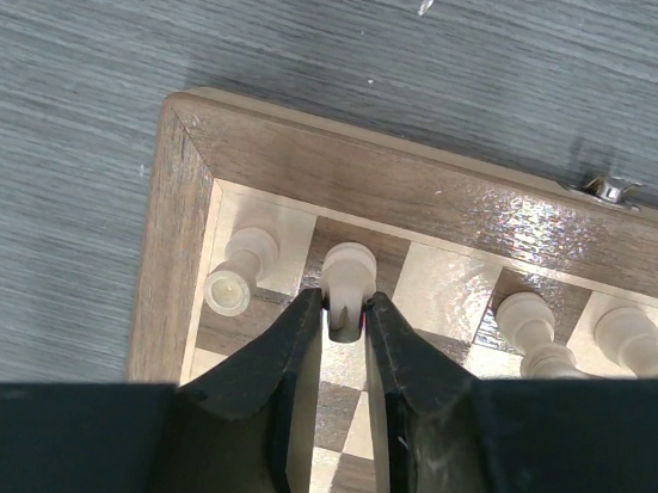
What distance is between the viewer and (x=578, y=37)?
158mm

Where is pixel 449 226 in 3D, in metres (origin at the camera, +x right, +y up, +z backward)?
(0.038, 0.006, -0.159)

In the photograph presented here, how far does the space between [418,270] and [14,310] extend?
0.168m

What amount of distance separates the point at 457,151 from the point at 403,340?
9.5cm

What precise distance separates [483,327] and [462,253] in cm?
2.8

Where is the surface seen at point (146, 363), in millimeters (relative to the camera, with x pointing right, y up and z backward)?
(-66, -42, -189)

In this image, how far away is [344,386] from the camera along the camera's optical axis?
0.606 ft

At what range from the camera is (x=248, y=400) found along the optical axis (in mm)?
72

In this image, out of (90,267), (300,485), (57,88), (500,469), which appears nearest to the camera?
(500,469)

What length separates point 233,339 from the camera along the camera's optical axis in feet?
0.598

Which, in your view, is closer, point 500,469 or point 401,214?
point 500,469

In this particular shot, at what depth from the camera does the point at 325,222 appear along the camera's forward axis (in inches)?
6.41

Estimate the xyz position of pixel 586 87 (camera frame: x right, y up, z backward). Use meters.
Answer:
(0.084, 0.052, -0.163)

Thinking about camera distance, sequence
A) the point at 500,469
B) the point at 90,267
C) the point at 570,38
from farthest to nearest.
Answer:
the point at 90,267 > the point at 570,38 > the point at 500,469

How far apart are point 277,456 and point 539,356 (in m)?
0.093

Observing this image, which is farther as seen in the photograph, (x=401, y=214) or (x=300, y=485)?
(x=401, y=214)

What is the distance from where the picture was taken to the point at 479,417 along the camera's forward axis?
35 millimetres

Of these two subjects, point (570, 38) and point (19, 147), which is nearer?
point (570, 38)

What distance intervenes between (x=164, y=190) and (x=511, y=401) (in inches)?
5.86

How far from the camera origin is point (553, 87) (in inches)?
6.46

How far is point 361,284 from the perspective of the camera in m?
0.141

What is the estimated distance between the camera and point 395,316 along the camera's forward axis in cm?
11.7

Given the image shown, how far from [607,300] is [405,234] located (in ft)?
0.227
